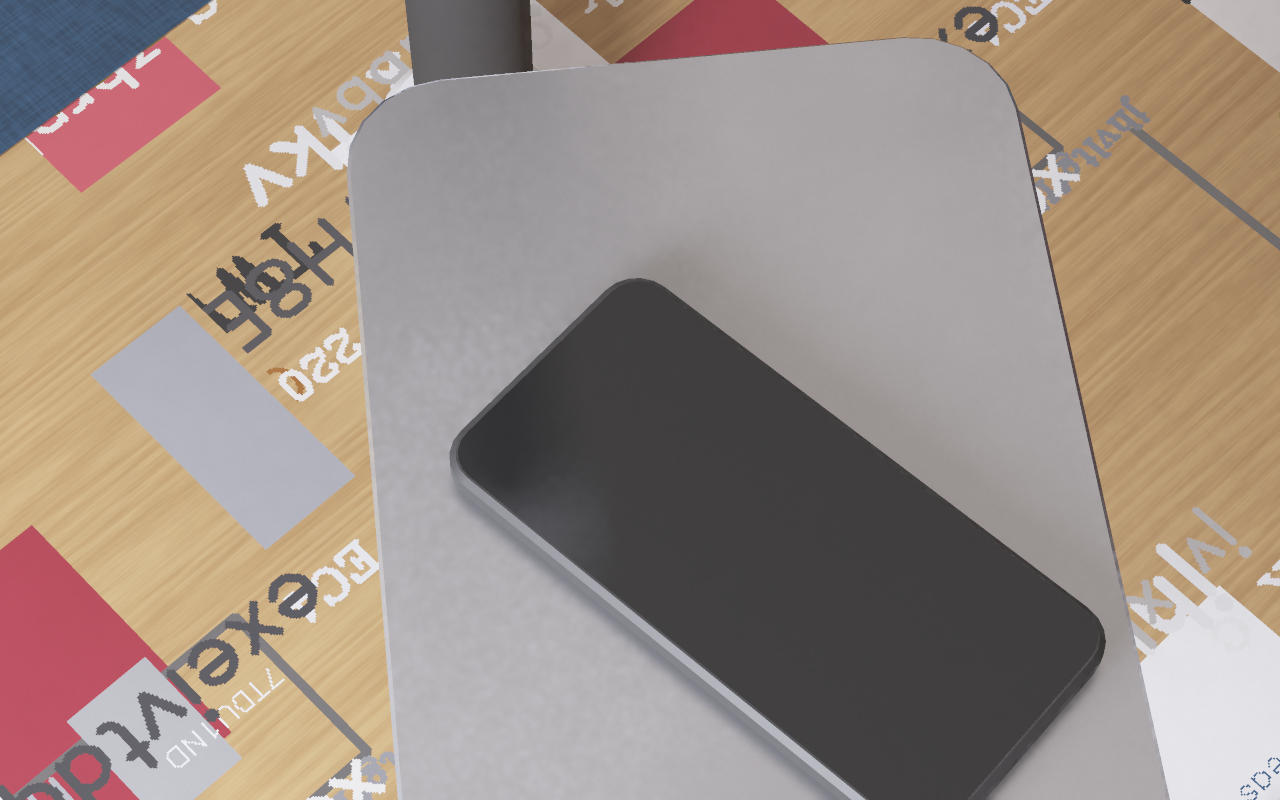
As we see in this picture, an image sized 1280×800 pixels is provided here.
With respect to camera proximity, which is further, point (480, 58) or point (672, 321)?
point (480, 58)

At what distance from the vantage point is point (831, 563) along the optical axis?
62.7 centimetres

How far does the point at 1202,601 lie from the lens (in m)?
0.908

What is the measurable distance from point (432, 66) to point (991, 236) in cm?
27.3

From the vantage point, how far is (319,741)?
2.895 ft

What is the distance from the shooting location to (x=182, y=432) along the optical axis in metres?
0.934

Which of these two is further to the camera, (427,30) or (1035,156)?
(1035,156)

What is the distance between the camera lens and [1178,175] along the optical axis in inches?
38.82

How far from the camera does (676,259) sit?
26.54 inches

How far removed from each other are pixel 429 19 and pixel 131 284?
0.161 meters

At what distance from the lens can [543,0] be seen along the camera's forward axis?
1.019 m

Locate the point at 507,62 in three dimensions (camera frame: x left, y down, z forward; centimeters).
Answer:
(4.2, -10.8, 89.5)

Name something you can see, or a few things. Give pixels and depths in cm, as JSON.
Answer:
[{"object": "phone", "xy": [776, 554], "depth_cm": 62.8}]

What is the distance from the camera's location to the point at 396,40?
3.315 feet

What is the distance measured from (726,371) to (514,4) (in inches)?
10.15

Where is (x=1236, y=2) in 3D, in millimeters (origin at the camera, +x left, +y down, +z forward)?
(-217, -145, 1022)

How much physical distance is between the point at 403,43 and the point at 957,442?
0.416 meters

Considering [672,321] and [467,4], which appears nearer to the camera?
[672,321]
